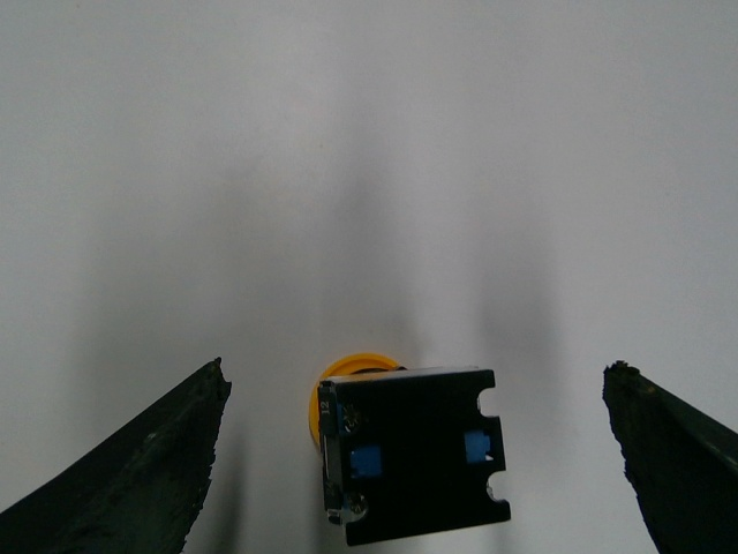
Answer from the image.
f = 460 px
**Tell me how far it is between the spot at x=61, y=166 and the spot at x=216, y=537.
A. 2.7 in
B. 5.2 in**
B. 5.2 in

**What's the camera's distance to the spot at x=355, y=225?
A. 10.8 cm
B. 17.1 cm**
B. 17.1 cm

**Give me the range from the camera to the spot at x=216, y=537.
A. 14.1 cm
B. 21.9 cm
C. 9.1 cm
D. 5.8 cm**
A. 14.1 cm

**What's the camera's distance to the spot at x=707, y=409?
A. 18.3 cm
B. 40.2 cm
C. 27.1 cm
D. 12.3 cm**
A. 18.3 cm

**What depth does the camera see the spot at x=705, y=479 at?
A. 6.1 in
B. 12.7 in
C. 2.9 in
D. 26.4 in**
C. 2.9 in

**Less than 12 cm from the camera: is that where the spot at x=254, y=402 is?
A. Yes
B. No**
B. No

